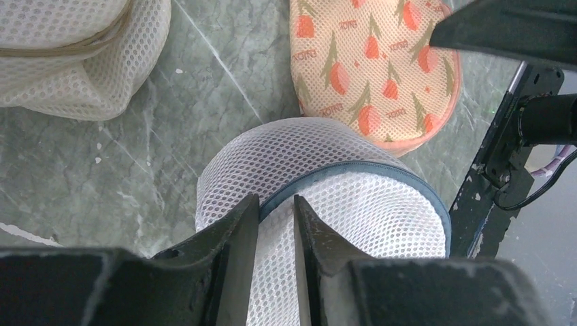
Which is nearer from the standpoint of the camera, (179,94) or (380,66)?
(179,94)

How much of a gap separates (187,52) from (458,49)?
0.641ft

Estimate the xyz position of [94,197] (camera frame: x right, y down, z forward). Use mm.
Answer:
(-148, 25, 223)

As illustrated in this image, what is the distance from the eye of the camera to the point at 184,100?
9.50 inches

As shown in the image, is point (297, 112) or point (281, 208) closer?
point (281, 208)

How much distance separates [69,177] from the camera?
21.6cm

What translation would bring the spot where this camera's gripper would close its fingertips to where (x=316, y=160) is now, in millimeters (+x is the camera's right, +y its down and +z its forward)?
(23, -20, 19)

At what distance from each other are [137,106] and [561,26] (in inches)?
10.61

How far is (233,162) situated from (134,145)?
0.09m

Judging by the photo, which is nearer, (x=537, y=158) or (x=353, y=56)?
(x=353, y=56)

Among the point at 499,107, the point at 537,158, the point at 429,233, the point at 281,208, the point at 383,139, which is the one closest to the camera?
the point at 281,208

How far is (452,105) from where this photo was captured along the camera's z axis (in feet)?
0.95

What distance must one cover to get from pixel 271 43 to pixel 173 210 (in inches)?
6.68

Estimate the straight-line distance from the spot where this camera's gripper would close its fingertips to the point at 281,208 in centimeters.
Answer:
0.6

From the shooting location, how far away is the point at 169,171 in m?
0.24

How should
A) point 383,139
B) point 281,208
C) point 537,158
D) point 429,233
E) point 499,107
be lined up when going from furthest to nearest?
point 537,158, point 499,107, point 383,139, point 429,233, point 281,208

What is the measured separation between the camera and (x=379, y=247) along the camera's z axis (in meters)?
0.18

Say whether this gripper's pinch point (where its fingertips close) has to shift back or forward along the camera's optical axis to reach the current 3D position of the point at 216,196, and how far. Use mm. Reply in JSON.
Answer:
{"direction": "forward", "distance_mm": 34}

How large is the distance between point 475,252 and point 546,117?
19.1cm

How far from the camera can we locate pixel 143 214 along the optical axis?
0.24 meters

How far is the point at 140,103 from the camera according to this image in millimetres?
229

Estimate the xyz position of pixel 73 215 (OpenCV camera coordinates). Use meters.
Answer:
(-0.161, 0.038, 0.219)

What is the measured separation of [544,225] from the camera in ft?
1.47

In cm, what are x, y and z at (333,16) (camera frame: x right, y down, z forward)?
(4.0, -13.0, 25.5)

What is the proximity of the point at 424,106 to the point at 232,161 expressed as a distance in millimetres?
198

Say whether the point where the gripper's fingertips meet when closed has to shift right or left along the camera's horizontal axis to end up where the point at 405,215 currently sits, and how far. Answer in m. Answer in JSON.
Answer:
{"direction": "right", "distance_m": 0.079}

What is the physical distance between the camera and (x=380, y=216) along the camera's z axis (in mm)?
175
